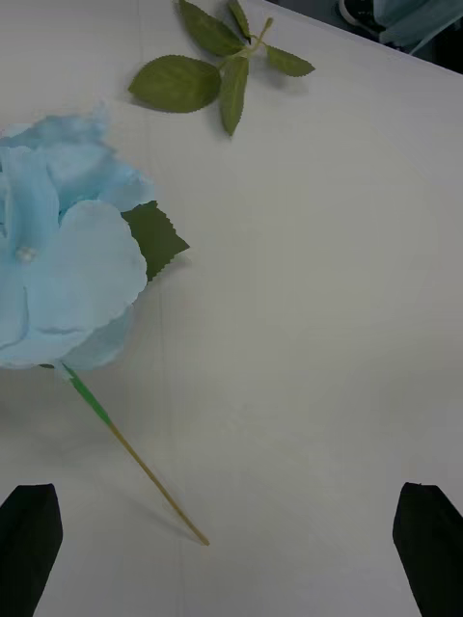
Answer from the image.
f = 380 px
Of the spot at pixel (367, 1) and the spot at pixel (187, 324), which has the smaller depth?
The spot at pixel (187, 324) sits closer.
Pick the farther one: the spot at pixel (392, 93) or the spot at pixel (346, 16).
The spot at pixel (346, 16) is farther.
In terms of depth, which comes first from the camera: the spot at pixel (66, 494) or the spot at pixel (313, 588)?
The spot at pixel (66, 494), it seems.
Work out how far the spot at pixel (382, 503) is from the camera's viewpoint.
About 34 cm from the camera.
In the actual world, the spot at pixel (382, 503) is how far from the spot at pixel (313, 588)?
Close to 10 cm.
